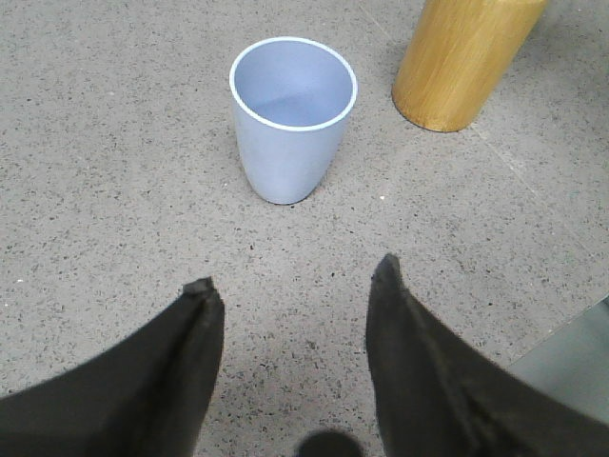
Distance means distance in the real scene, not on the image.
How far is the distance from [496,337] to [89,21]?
1.460 ft

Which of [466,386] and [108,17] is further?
[108,17]

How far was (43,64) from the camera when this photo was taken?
0.411m

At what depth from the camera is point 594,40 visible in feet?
1.697

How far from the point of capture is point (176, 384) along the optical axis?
84mm

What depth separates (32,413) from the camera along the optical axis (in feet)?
0.206

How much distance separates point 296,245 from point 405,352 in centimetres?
24.9

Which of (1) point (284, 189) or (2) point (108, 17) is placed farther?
(2) point (108, 17)

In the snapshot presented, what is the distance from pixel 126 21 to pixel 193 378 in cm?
44.1

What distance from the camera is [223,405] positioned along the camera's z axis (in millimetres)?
284

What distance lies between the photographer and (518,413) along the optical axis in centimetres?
6.7

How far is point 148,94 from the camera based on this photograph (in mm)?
406

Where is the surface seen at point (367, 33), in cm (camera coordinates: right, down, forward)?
(6.4, -17.8, 48.2)

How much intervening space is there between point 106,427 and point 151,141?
34.5 cm

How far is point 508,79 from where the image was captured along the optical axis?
46.8 cm

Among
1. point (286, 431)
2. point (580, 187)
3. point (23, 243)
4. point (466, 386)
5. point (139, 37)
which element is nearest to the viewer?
point (466, 386)

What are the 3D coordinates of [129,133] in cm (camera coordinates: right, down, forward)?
(-14.3, -6.0, 38.2)

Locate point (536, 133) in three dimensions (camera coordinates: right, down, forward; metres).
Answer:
(0.212, -0.068, 0.432)

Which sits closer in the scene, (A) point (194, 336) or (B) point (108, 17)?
(A) point (194, 336)

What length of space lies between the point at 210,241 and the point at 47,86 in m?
0.205

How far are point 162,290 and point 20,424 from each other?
265 mm

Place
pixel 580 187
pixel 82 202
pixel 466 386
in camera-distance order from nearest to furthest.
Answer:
pixel 466 386
pixel 82 202
pixel 580 187

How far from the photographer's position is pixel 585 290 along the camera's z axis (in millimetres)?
353
